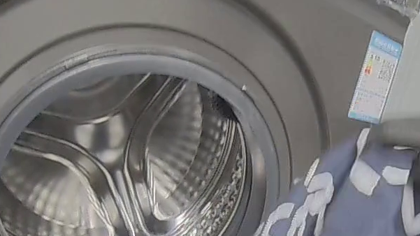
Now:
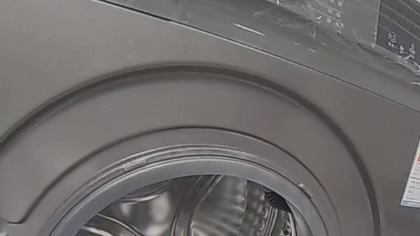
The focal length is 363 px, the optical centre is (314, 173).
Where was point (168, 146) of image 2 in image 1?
[111, 44]
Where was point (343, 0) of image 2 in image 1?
out of view
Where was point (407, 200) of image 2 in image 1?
[355, 113]
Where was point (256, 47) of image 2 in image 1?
out of view
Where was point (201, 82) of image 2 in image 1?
out of view
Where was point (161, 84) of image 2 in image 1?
out of view
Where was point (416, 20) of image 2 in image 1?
out of view
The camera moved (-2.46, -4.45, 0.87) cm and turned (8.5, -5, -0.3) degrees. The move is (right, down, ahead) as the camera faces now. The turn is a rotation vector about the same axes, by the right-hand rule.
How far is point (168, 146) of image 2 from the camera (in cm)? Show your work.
In image 1: (111, 44)
Lens distortion: too large to triangulate
Depth by eye ≈ 28.8 cm
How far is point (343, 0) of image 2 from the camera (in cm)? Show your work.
In image 1: out of view, so can't triangulate
Depth by eye ≈ 32.5 cm
